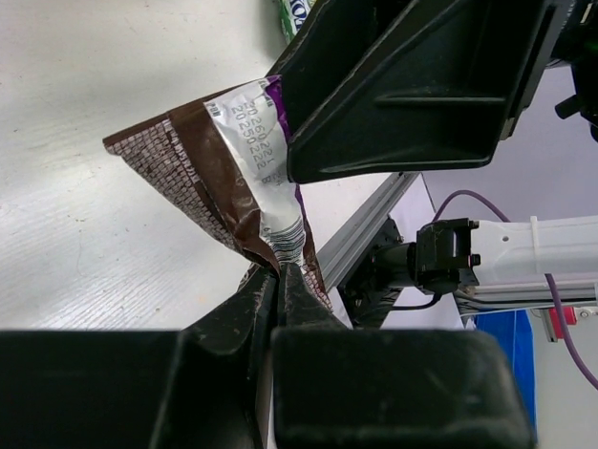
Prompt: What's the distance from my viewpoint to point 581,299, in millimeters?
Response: Around 661 mm

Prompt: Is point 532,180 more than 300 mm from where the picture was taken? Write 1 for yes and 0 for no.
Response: 1

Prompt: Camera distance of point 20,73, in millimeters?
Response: Around 243 mm

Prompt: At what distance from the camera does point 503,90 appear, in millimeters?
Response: Around 130 mm

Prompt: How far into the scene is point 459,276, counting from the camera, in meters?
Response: Around 0.448 m

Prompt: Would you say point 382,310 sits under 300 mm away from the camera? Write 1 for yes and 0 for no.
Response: 0

